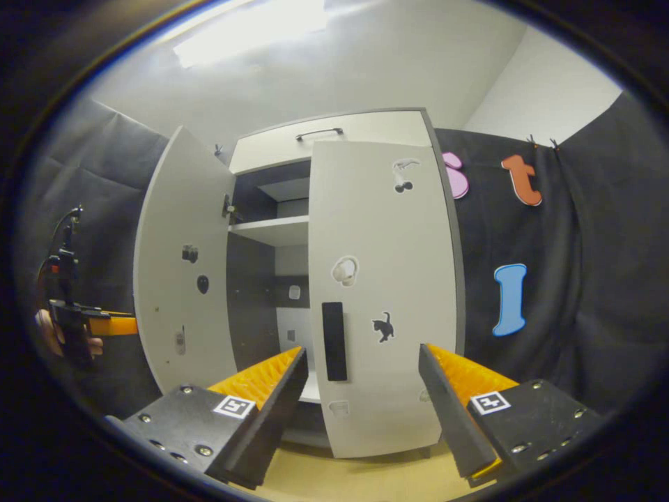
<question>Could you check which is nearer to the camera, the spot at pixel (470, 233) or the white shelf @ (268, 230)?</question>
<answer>the white shelf @ (268, 230)</answer>
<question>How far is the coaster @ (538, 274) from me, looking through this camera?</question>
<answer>This photo doesn't show any coaster.</answer>
